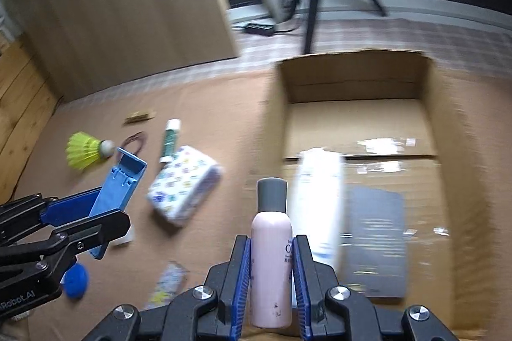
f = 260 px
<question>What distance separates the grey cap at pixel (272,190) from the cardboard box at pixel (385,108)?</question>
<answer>~199mm</answer>
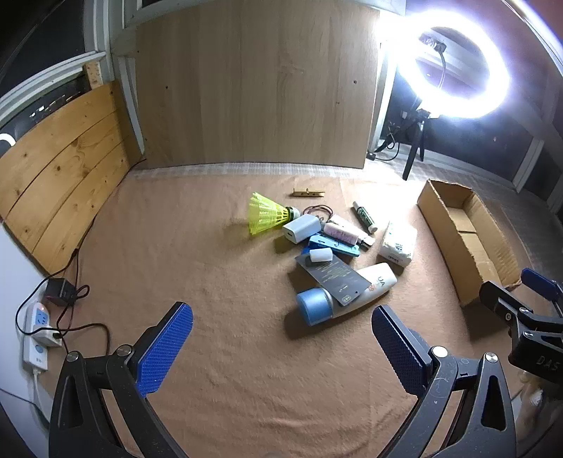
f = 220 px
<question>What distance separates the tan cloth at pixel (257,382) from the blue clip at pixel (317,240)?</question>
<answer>~208mm</answer>
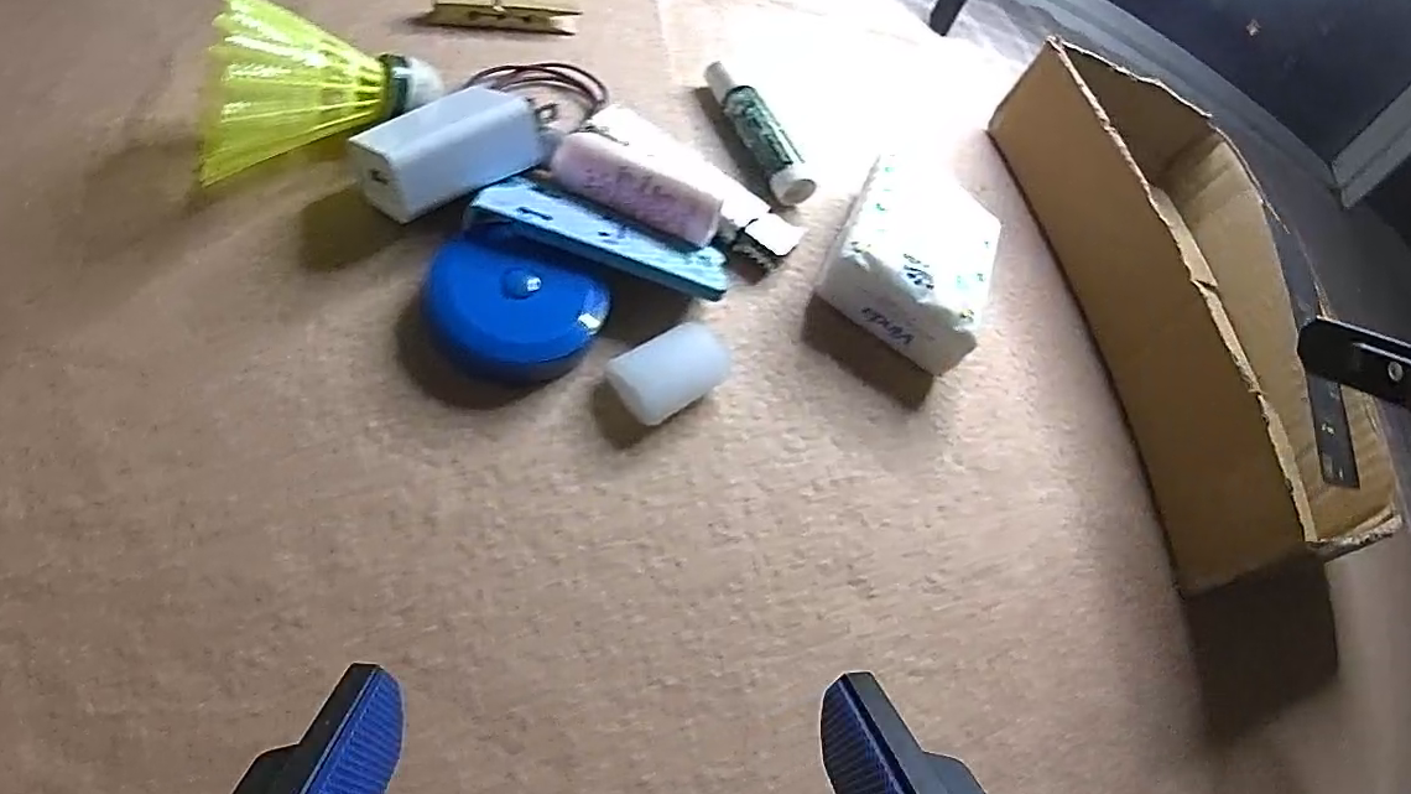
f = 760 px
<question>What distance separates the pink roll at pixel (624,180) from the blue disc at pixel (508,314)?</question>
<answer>~61mm</answer>
